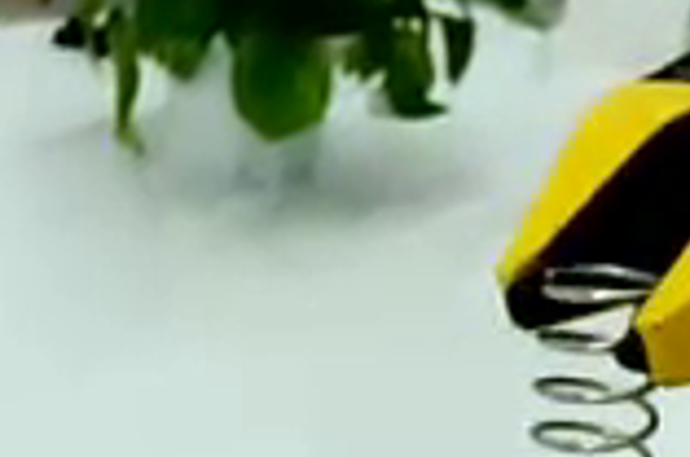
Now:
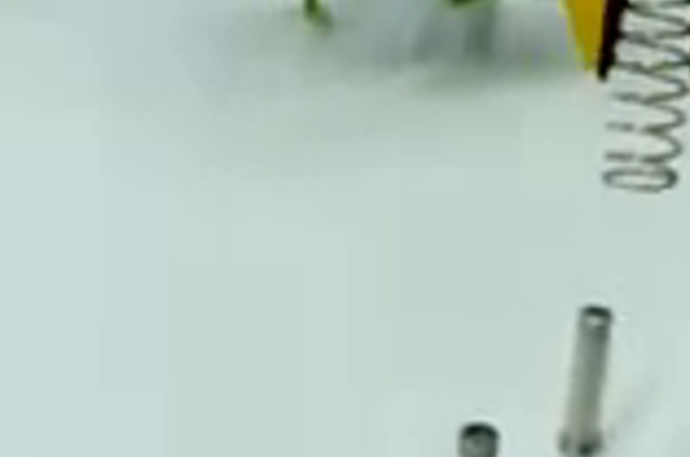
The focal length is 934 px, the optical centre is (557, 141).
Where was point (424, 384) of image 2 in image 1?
out of view
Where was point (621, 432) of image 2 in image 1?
out of view
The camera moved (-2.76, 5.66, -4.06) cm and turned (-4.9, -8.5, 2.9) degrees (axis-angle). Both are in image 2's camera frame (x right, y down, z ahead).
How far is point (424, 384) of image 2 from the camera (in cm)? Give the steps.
Same point in image 1: out of view, so can't triangulate
Depth ≈ 36.2 cm
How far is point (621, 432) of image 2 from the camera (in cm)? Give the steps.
Same point in image 1: out of view, so can't triangulate
Depth ≈ 34.4 cm
